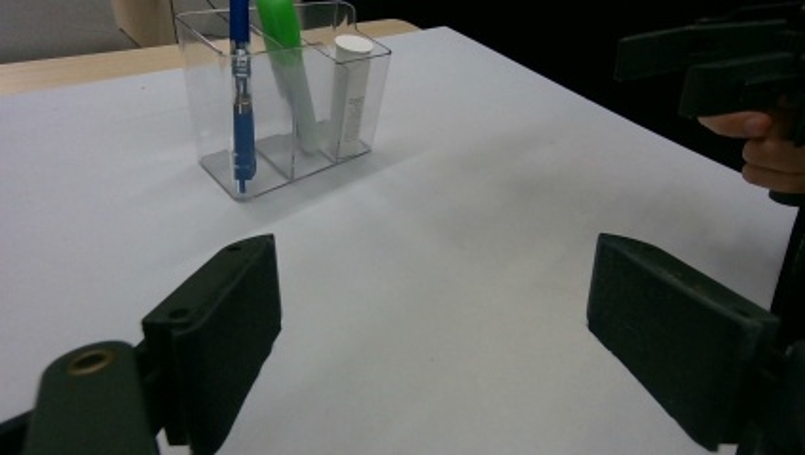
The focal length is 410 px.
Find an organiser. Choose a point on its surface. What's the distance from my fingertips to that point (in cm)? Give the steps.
Where the fingertips would meet: at (439, 251), depth ≈ 11.2 cm
Organiser: at (314, 82), depth ≈ 25.6 cm
Forward = object depth - fingertip depth = 25.6 - 11.2 = 14.4 cm
Right of the fingertips ≈ -6.4 cm
Down from the fingertips ≈ -9.7 cm
Total distance = √(forward² + right² + down²) = √(14.4² + (-6.4)² + (-9.7)²) = 18.5 cm
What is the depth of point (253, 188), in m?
0.277
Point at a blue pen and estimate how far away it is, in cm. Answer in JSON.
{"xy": [243, 162], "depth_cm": 25.9}
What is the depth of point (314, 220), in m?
0.278
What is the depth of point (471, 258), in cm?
28.3
